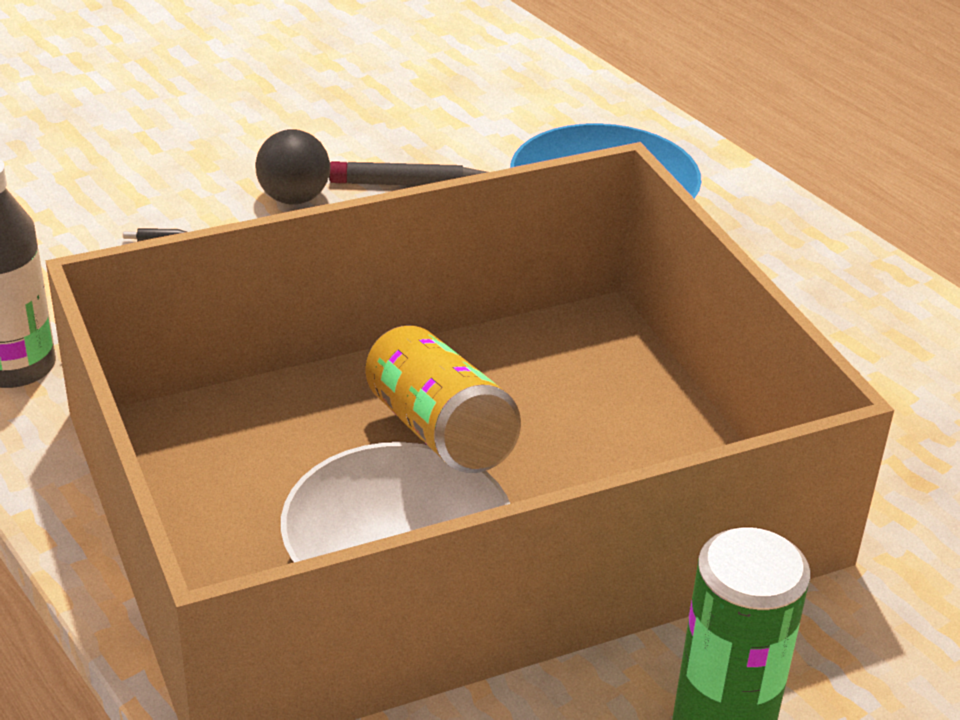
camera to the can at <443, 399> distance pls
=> 92.9 centimeters.
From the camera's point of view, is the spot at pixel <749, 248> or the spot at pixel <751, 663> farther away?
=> The spot at pixel <749, 248>.
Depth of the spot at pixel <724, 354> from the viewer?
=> 104.8 centimeters.
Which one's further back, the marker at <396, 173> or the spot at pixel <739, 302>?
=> The marker at <396, 173>.
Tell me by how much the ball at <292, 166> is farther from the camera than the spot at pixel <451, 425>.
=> 28.9 centimeters.
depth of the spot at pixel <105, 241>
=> 120.5 centimeters.
